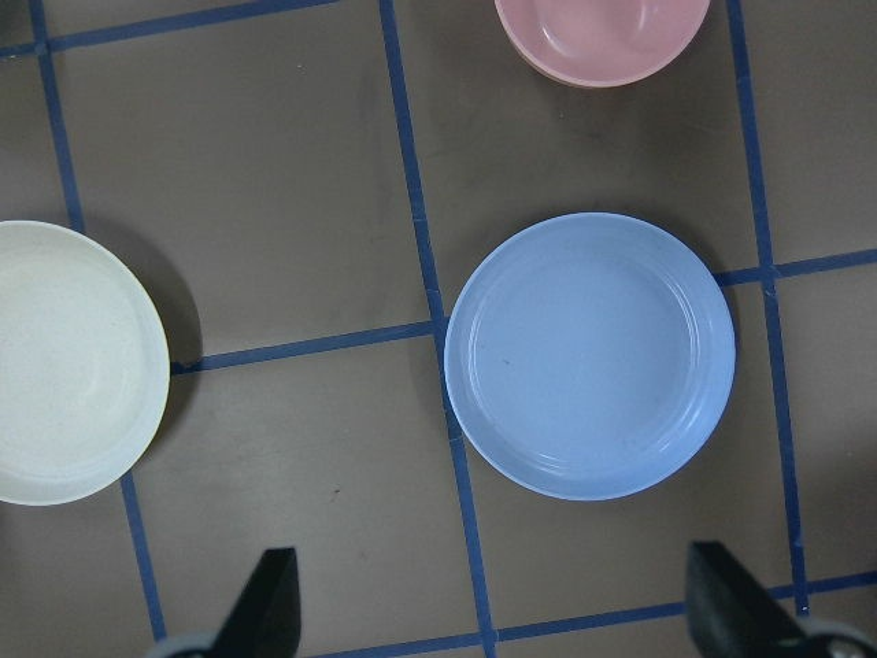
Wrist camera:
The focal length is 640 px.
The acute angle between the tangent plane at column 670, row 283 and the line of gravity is 66°.
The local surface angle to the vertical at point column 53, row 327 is 89°.
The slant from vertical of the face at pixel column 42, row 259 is 64°.
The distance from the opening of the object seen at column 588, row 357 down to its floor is 0.015 metres.
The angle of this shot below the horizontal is 85°.
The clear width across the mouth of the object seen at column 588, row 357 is 0.189 metres.
